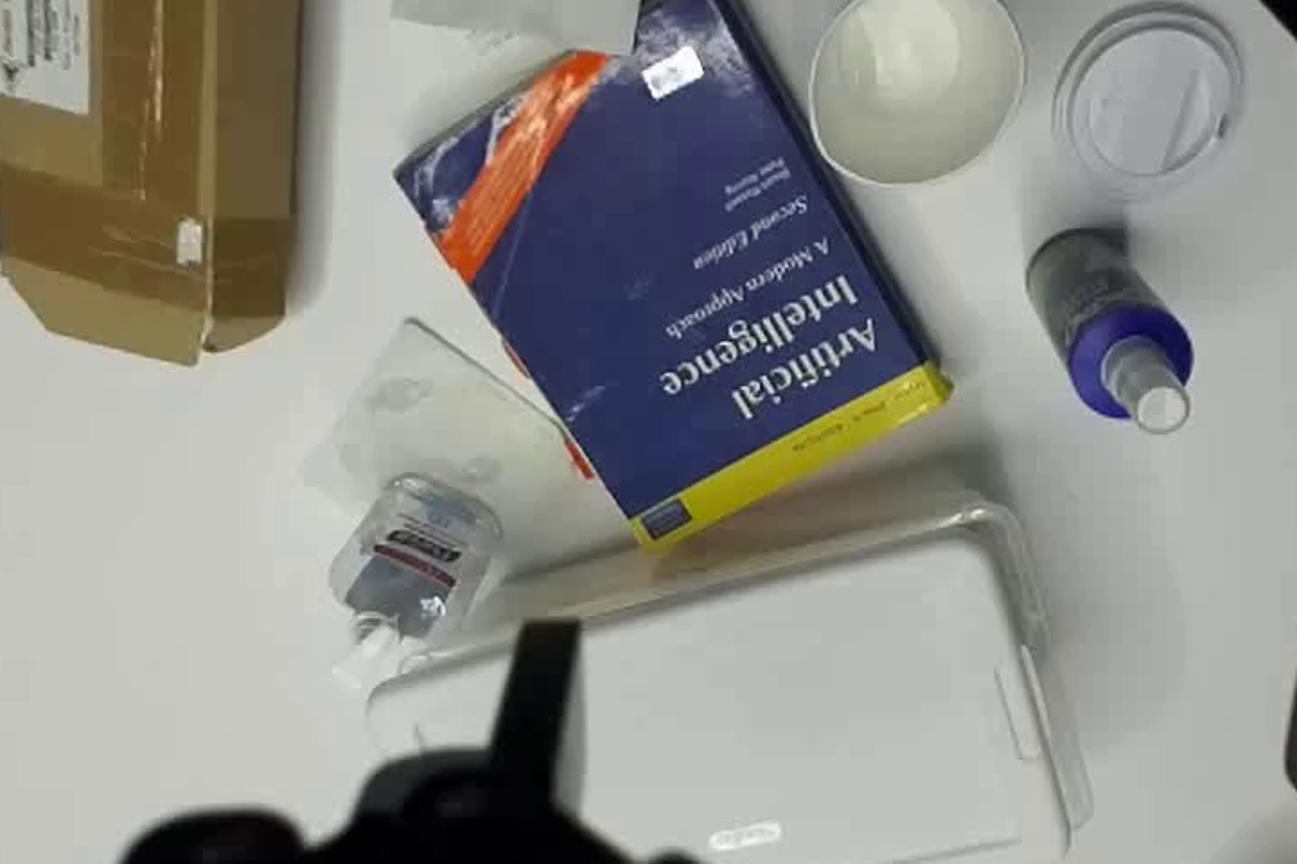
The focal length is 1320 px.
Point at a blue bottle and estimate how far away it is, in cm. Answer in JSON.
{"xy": [1107, 326], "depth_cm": 54.1}
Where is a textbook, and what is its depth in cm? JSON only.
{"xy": [697, 257], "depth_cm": 64.8}
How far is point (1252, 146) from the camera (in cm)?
64.2
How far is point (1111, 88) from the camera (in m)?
0.618
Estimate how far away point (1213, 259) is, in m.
0.667
